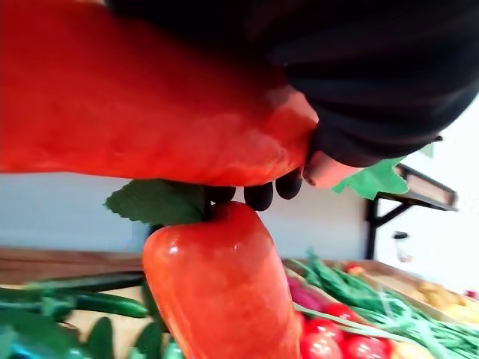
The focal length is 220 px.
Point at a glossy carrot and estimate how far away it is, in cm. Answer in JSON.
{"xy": [215, 272], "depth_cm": 10.1}
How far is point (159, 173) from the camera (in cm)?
7.0
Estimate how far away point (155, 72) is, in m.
0.06
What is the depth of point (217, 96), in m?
0.07
